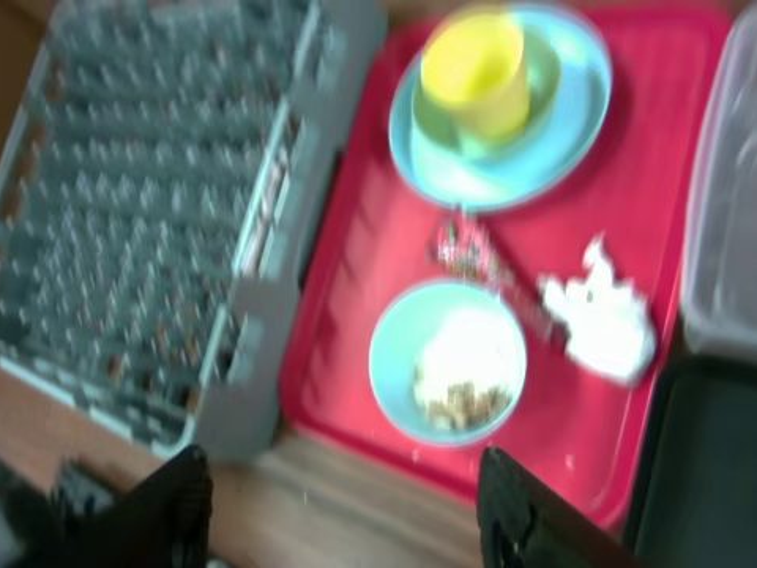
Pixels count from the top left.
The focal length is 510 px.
As the frame is displayed, does the yellow cup sit down or up from the small pale blue bowl at (420, 308)?
a. down
b. up
Answer:
b. up
From the camera's view, compared with the red tray at (571, 434), is the small pale blue bowl at (420, 308) right or left?
a. right
b. left
Answer:
b. left
To reach the small pale blue bowl at (420, 308) in this image, which way should the red tray at (571, 434) go vertically?
a. up
b. down
Answer:
a. up
For alignment with the gripper, which side of the frame should the yellow cup be shifted toward?
a. right
b. left
Answer:
b. left
